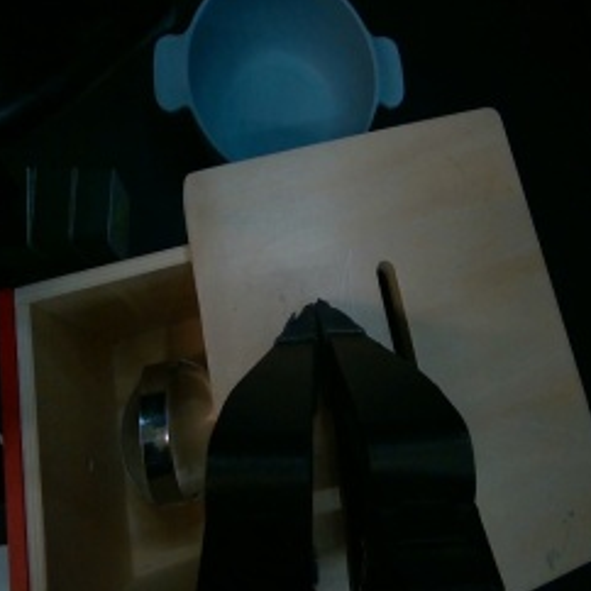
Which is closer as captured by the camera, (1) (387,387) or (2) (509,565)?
(1) (387,387)

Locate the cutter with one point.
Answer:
(159, 431)

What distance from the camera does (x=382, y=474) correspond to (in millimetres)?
71

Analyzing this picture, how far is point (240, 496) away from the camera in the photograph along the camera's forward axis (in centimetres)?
7.1

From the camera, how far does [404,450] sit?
0.07m

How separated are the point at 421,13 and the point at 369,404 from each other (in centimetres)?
33.5

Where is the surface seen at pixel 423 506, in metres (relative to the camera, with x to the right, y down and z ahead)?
(0.024, 0.030, 0.071)

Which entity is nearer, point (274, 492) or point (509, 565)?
point (274, 492)

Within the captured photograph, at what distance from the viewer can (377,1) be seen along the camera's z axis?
1.069 feet

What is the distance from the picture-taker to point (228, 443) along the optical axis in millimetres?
74

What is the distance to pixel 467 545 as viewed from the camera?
0.07 metres

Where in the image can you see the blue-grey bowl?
(277,69)

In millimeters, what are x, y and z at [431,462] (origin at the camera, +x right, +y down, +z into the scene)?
(25, 23, 71)

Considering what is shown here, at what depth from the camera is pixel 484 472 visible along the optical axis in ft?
0.45

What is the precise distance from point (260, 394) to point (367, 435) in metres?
0.03

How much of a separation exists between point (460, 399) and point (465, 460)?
76mm

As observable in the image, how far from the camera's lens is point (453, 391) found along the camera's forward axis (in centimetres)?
14.1
